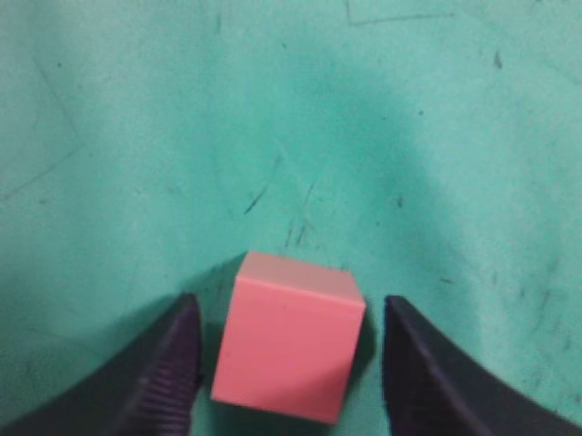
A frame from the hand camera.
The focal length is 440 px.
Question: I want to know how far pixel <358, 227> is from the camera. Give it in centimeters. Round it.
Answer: 14 cm.

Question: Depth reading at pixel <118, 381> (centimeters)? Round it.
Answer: 7 cm.

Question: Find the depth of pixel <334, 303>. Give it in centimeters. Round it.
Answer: 11 cm.

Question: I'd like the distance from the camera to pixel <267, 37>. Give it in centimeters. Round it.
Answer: 13 cm.

